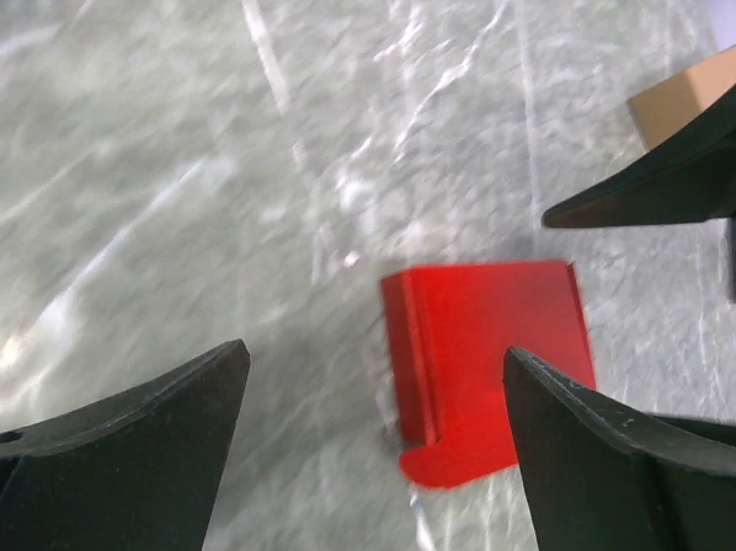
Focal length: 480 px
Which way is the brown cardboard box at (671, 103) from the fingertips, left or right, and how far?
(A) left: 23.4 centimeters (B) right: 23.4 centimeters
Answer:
B
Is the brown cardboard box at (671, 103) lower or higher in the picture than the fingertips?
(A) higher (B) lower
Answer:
A
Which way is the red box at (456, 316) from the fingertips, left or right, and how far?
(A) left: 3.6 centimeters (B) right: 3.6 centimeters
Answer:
B
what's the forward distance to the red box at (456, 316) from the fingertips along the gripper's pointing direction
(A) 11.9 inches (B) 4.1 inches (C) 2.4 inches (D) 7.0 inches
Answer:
C
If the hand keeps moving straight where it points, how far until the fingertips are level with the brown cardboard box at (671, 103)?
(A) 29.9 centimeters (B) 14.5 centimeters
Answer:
A
